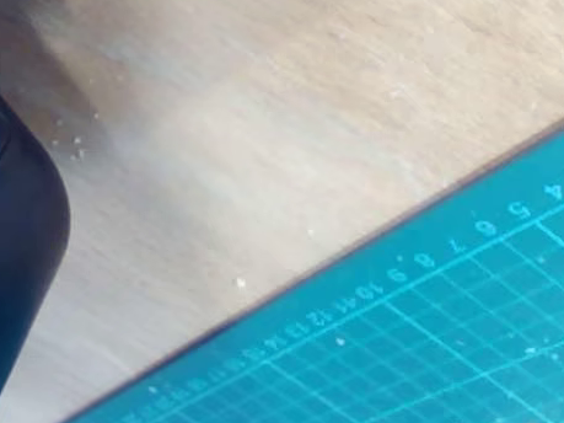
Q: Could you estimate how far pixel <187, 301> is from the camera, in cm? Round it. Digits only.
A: 41
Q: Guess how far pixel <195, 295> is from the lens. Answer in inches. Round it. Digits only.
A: 16
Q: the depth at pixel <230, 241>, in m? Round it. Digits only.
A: 0.37
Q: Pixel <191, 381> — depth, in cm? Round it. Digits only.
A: 45
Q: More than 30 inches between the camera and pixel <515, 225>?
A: No.
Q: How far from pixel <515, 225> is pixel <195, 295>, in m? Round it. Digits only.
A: 0.14
